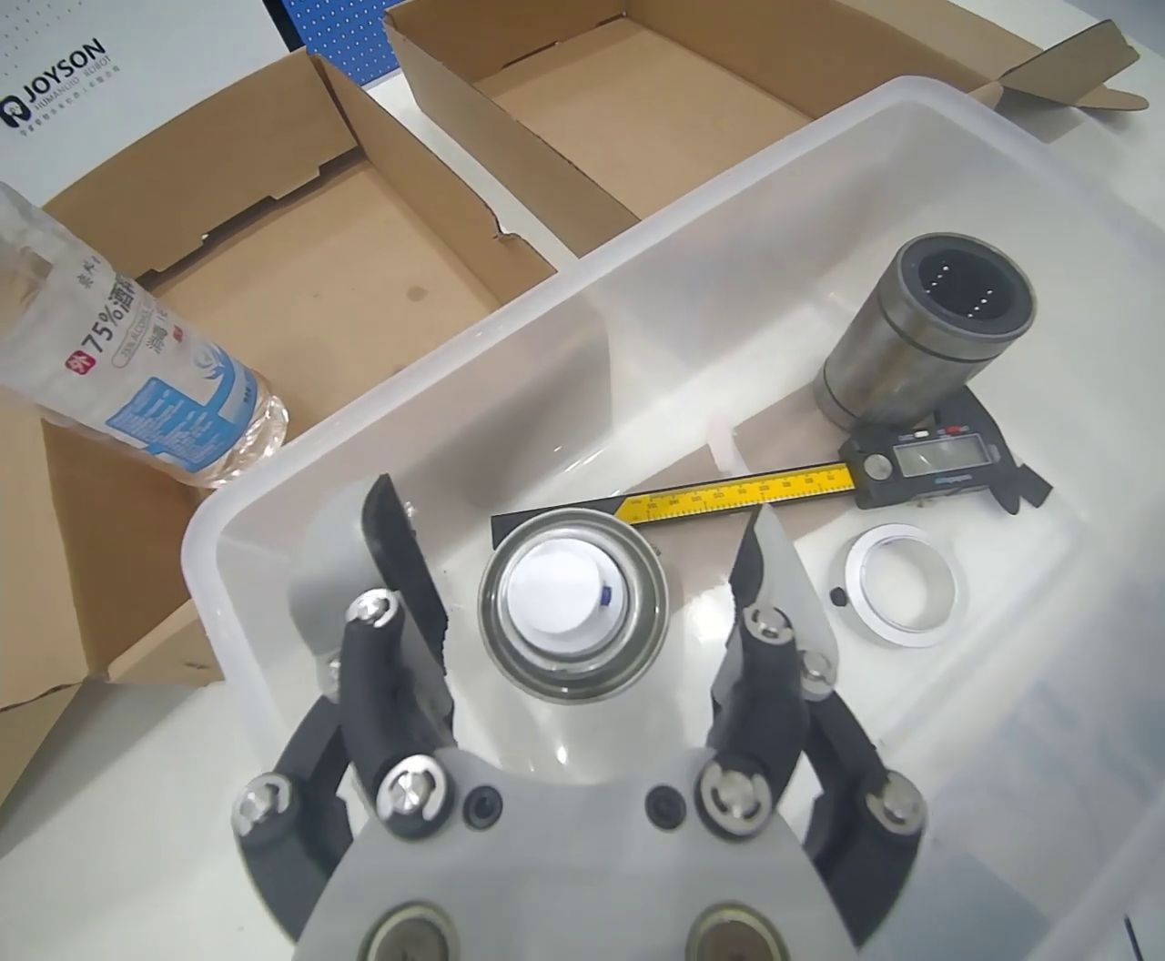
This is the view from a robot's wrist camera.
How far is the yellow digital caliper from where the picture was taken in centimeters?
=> 19.0 centimeters or so.
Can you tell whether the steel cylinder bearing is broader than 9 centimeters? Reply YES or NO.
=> NO
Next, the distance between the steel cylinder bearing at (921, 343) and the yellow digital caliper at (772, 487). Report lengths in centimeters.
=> Straight line: 7.4 centimeters.
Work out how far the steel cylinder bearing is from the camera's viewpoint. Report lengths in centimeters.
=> I'd say 14.8 centimeters.
